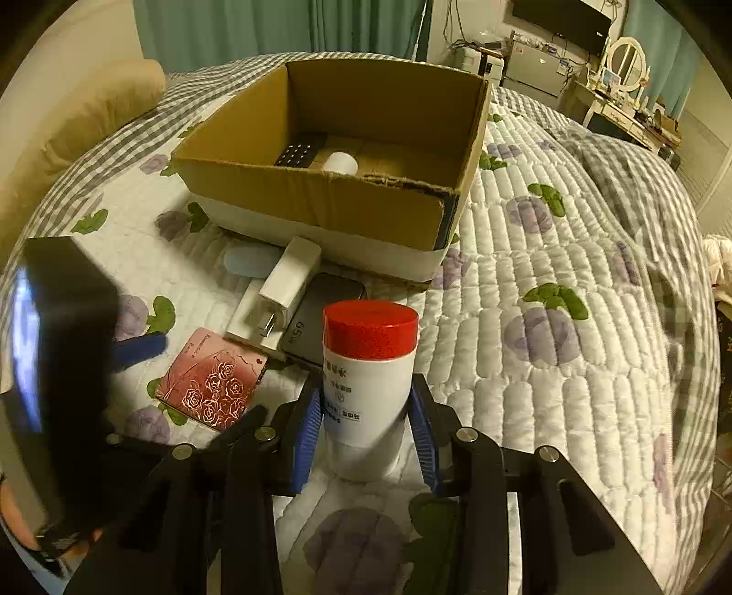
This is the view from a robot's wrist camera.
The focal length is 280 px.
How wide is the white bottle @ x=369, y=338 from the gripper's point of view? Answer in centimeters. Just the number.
3.1
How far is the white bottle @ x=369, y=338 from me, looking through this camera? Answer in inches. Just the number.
3.4
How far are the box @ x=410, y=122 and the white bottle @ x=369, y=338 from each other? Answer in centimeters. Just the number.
27.5
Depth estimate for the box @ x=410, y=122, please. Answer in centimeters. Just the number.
25.8
